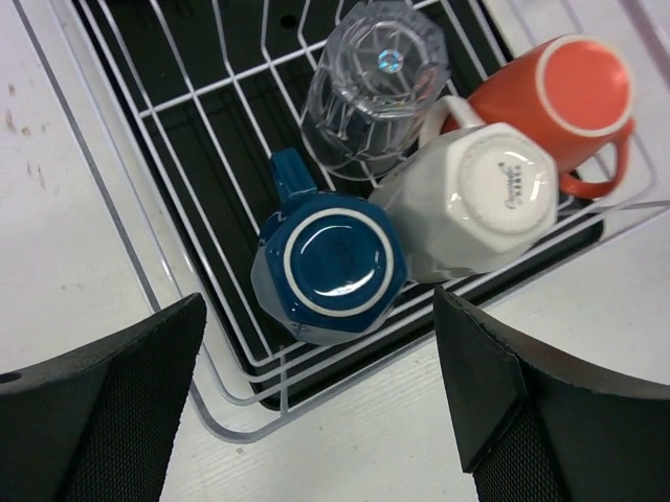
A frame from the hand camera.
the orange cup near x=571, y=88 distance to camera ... 21 cm.
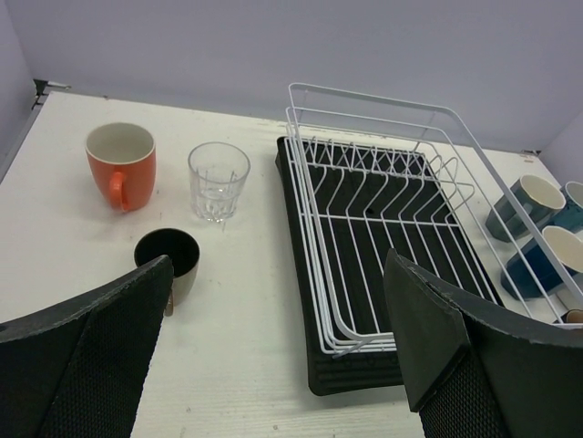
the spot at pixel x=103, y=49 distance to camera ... 61 cm.
